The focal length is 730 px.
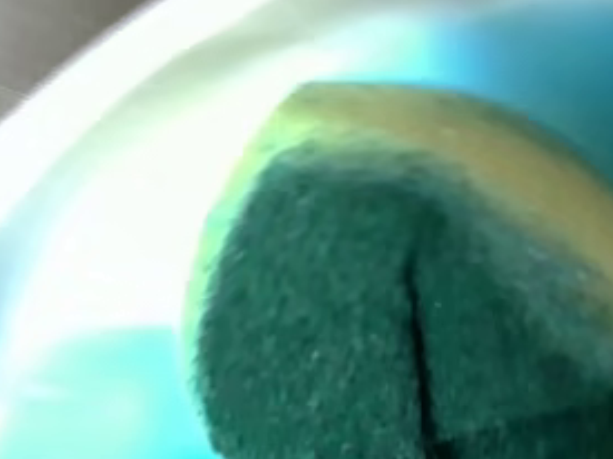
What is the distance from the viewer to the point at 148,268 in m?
0.093

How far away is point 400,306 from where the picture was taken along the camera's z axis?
0.279 feet

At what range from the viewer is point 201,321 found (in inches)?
3.54

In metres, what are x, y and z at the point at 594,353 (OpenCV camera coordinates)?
(0.035, 0.015, 0.085)

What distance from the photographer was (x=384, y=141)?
9.0cm

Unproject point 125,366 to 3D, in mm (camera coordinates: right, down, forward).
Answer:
(-23, 18, 95)

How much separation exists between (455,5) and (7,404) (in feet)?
0.249

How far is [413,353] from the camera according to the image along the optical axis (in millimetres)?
84

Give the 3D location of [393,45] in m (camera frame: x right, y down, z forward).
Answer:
(0.011, -0.023, 0.091)

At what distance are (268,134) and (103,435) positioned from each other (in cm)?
4.5

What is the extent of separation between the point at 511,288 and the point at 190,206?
41 millimetres

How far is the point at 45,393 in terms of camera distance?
9.5 cm

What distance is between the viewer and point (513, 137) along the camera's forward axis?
0.095m

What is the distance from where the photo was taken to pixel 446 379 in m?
0.084

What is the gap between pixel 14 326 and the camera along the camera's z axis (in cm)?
9.3

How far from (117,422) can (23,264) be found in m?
0.024

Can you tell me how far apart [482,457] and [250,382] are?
0.095 ft

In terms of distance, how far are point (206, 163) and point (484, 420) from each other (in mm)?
46
